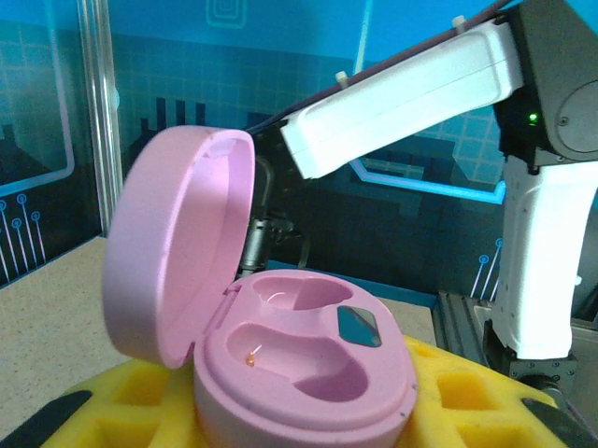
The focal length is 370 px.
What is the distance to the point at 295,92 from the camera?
653 mm

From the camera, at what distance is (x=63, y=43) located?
0.639 metres

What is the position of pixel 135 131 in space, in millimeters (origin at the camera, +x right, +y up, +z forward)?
(-341, 192, 753)

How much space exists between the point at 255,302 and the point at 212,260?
0.069 ft

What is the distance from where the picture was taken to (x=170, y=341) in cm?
6.1

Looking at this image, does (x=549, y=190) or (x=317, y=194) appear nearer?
(x=549, y=190)

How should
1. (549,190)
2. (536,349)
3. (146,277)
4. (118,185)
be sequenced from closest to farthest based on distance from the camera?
(146,277)
(549,190)
(536,349)
(118,185)

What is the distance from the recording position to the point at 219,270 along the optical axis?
0.297 feet

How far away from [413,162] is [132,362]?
2.093 ft

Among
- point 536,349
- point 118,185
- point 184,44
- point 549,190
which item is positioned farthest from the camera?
point 118,185

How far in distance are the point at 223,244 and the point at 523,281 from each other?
0.326m

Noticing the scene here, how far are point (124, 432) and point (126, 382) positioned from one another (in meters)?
0.012

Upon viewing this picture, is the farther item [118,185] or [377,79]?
[118,185]

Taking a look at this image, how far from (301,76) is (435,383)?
642mm

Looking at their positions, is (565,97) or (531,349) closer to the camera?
(565,97)

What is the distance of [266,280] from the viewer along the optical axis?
9.0cm

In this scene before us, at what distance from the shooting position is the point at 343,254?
74.3 centimetres

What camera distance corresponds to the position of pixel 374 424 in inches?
2.08

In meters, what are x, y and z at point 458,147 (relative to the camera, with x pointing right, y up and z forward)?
(0.274, 0.130, 0.622)

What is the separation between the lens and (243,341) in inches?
2.66

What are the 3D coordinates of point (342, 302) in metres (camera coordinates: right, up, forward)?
(0.010, -0.018, 0.082)

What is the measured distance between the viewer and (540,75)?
243 mm

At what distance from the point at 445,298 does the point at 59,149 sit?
0.784 metres
